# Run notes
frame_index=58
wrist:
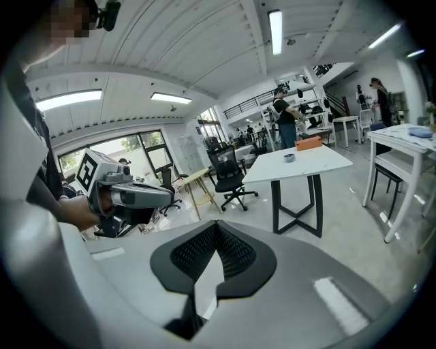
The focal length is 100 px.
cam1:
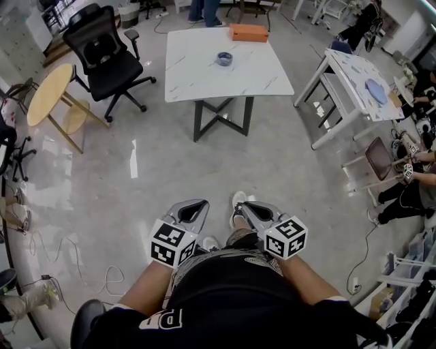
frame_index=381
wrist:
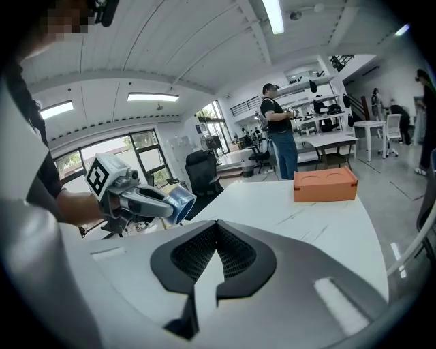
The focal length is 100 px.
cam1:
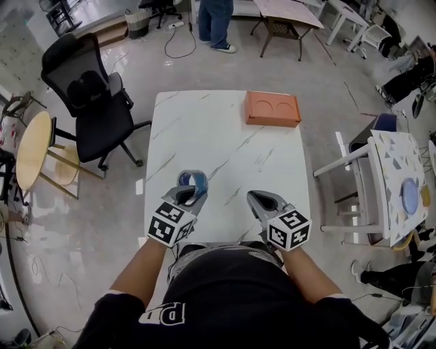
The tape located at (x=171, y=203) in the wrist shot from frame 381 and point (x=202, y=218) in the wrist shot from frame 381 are 34 centimeters apart.
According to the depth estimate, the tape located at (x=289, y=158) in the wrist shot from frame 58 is 67 centimeters from the camera.
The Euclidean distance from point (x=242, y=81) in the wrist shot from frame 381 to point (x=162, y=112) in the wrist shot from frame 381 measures 292 centimeters.
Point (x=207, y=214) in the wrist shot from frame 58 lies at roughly 170 centimeters from the camera.
